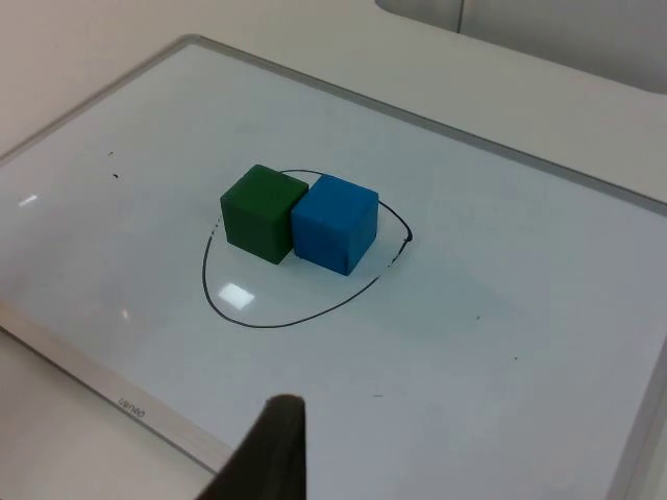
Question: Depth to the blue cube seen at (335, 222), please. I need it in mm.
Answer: 460 mm, roughly.

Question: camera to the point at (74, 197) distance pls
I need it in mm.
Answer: It's 558 mm away.

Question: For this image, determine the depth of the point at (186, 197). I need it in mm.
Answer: I'd say 559 mm.

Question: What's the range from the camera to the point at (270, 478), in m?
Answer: The depth is 0.085 m.

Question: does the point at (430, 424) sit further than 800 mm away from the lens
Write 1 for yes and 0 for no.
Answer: 0

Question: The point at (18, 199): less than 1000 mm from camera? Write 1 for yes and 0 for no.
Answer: 1

